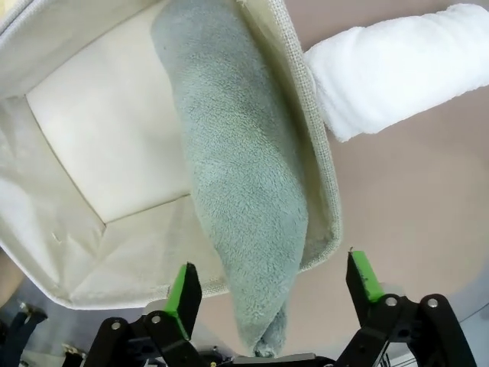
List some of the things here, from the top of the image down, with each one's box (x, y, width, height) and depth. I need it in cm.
green rolled towel: [152, 0, 156, 356]; 14.9 cm
beige fabric basket: [0, 0, 342, 309]; 31.9 cm
white rolled towel: [305, 5, 184, 136]; 17.9 cm

